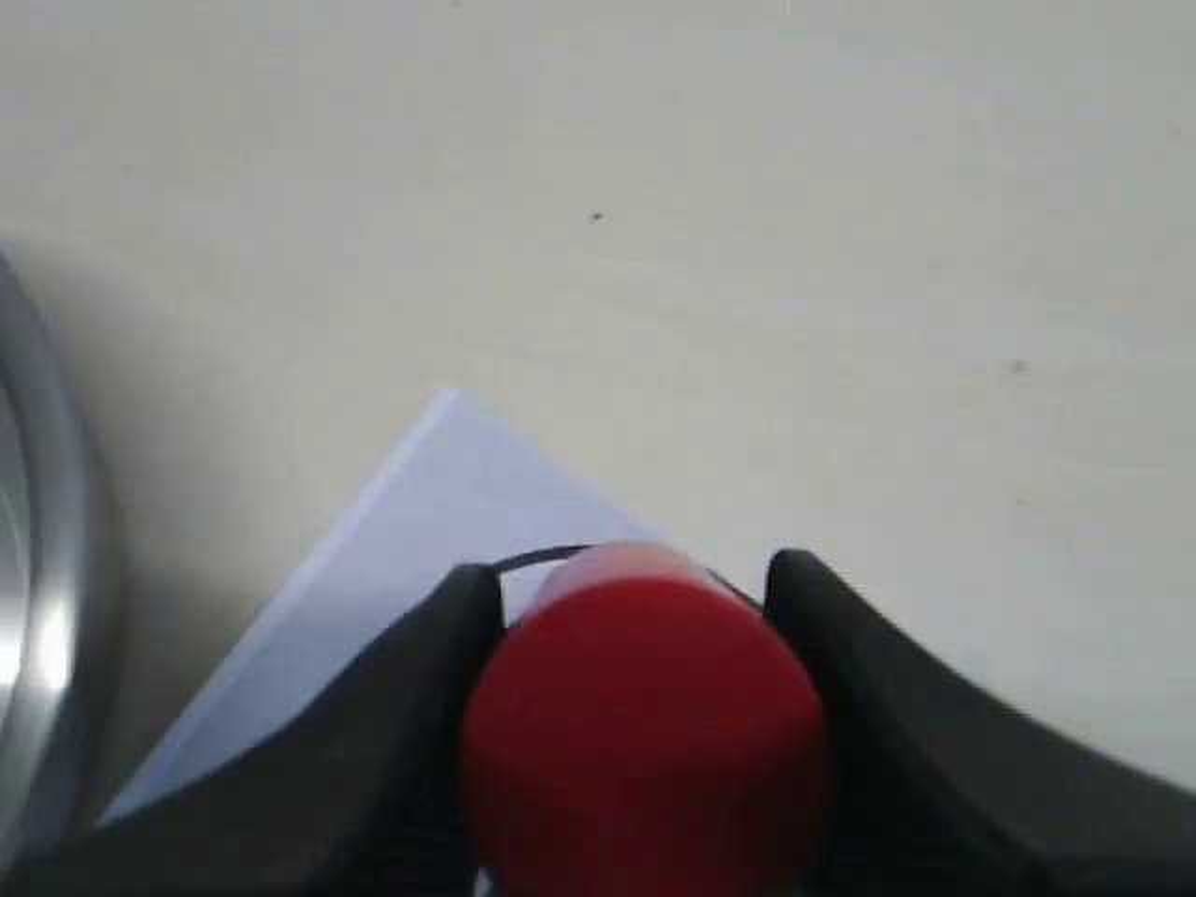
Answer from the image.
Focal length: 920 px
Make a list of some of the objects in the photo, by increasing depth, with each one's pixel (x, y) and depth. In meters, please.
1. silver metal bowl: [58, 548], 0.130 m
2. white paper: [460, 486], 0.180 m

